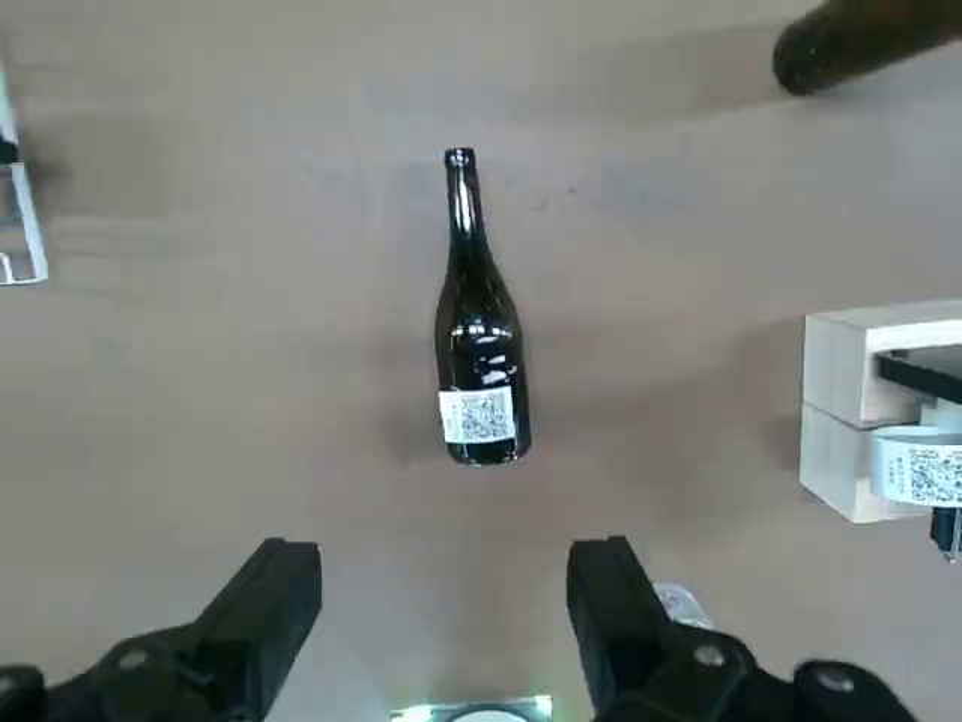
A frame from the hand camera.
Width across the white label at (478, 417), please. 6.6 cm.
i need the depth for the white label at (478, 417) 54.0 cm.
